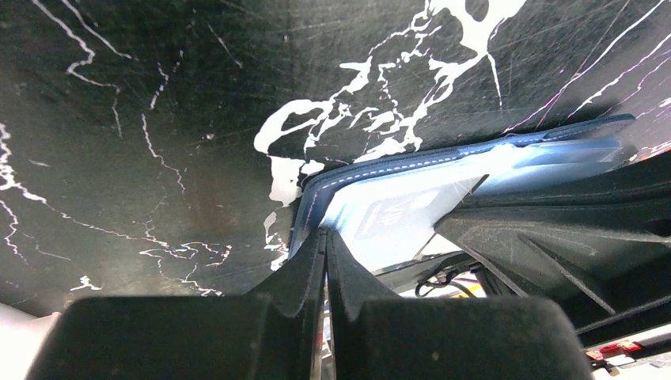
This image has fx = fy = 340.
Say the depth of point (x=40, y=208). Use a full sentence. The range from the camera to point (x=40, y=208) is 7.9 centimetres.
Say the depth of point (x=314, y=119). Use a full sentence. The range from the camera to point (x=314, y=119) is 8.6 centimetres.
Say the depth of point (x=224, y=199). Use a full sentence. The range from the camera to point (x=224, y=199) is 10.4 centimetres.
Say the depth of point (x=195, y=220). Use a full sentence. The range from the camera to point (x=195, y=220) is 10.9 centimetres.
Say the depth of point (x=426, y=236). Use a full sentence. The range from the camera to point (x=426, y=236) is 18.3 centimetres.
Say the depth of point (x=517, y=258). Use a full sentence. The range from the camera to point (x=517, y=258) is 15.8 centimetres.
